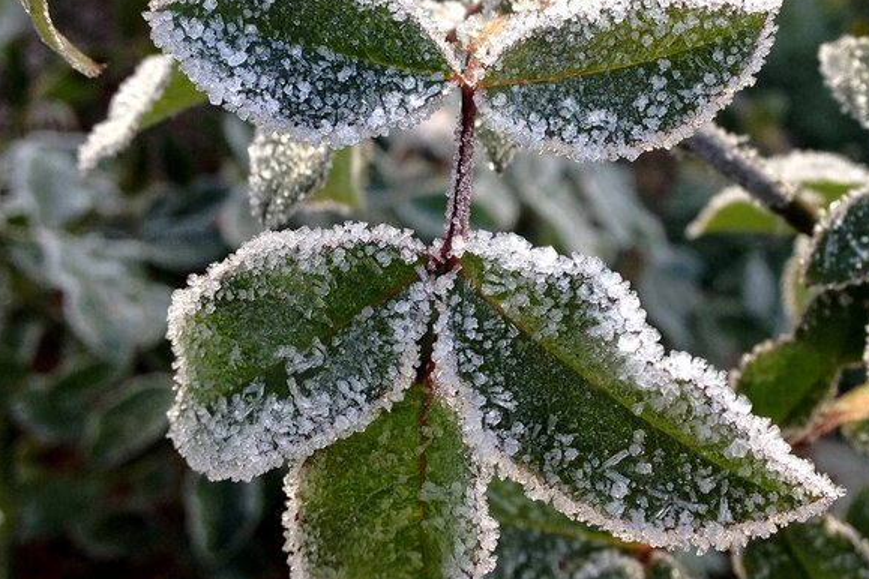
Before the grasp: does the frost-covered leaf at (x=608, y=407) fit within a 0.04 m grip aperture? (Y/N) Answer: Y
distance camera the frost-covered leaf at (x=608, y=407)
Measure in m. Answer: The camera sees the frost-covered leaf at (x=608, y=407) at a depth of 0.153 m.
